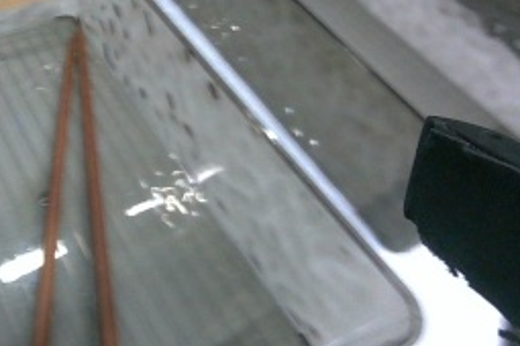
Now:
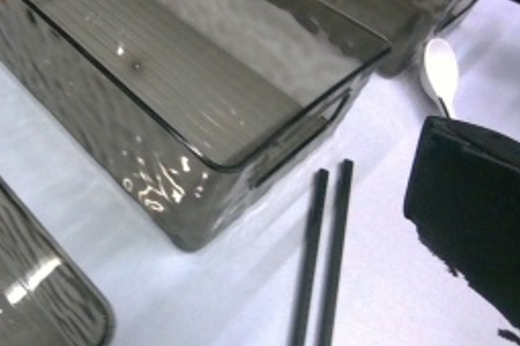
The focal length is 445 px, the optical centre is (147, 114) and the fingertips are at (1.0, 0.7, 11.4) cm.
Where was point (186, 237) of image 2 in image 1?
[394, 235]
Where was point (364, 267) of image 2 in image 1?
out of view
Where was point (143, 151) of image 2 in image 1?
[376, 146]
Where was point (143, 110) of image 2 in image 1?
[397, 102]
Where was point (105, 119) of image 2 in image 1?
[333, 108]
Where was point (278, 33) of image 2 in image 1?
[497, 47]
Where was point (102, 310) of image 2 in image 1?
[410, 301]
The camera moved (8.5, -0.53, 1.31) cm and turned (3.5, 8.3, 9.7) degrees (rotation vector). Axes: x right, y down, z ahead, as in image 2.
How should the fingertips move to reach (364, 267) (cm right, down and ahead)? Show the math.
In image 1: out of view, so can't triangulate
Depth: about 23.9 cm
Right of the camera: about 11.8 cm
Down from the camera: about 8.3 cm
From the fingertips = (right, down, depth) - fingertips = (11.8, 8.3, 23.9) - (1.0, 0.7, 11.4) = (10.8, 7.6, 12.5) cm
Between the fingers? no
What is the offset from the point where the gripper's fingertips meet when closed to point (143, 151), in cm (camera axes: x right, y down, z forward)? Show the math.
In image 1: (376, 146)
Lens distortion: small
Without the rotation = (376, 146) rotated by (-3.5, -8.3, -9.7) degrees = (305, 139)
Parallax in x = 305 - 143 = 162 px
Pixels from centre = 305 - 147 = 158 px
Depth = (focal length * move right - pixels from centre * move ahead) / parallax = (445 * 8.5 - 158 * 1.31) / 162 = (3782.5 - 206.98) / 162 = 3575.52 / 162 = 22.1 cm
Right of the camera = (x - centre x) * depth / focal length = (143 - 147) * 22.1 / 445 = -0.2 cm
Down from the camera = (y - centre y) * depth / focal length = (151 - 114) * 22.1 / 445 = 1.8 cm
From the fingertips = (right, down, depth) - fingertips = (-0.2, 1.8, 22.1) - (1.0, 0.7, 11.4) = (-1.2, 1.1, 10.7) cm
Between the fingers? no
